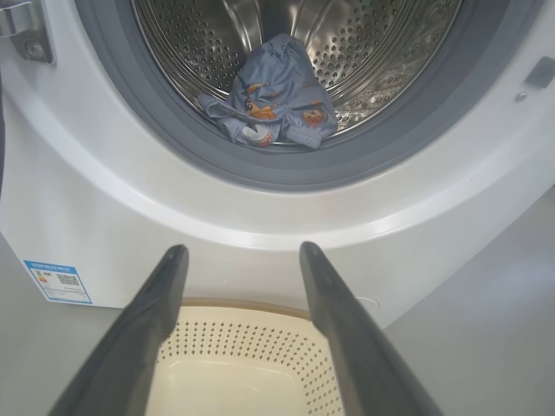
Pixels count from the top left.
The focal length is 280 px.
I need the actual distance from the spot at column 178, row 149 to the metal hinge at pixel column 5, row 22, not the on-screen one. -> 14.5cm
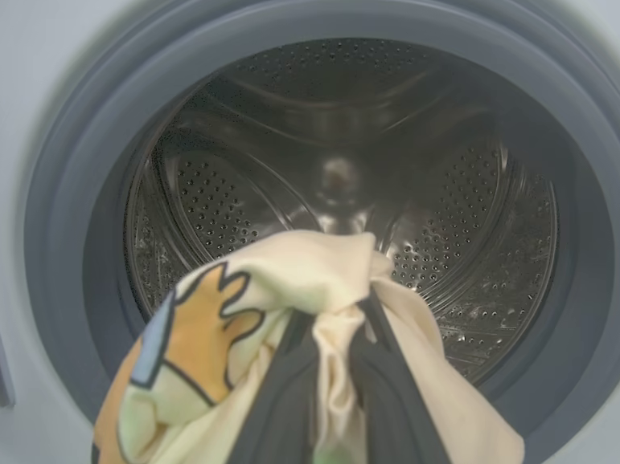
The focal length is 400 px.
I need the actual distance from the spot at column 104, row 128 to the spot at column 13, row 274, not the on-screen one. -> 8.0cm
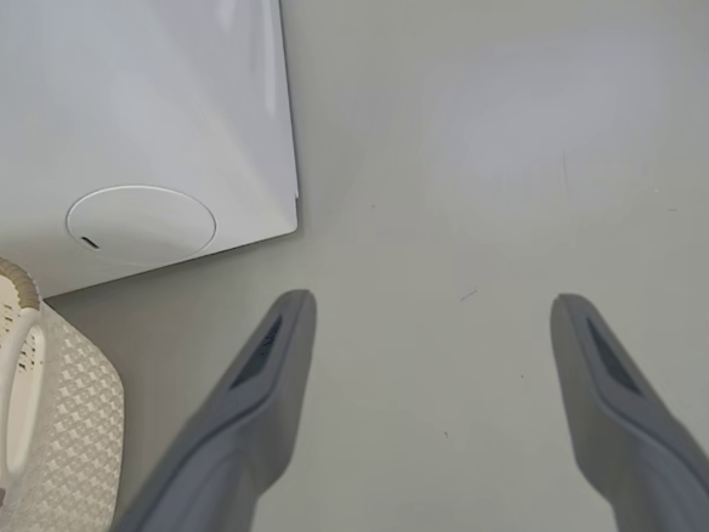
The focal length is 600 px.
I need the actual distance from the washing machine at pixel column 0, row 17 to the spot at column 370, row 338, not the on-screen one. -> 31.2cm
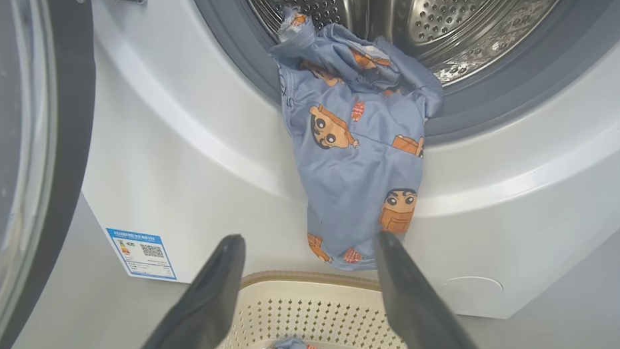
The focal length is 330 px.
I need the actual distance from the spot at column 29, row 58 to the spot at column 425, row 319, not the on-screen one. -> 13.6cm
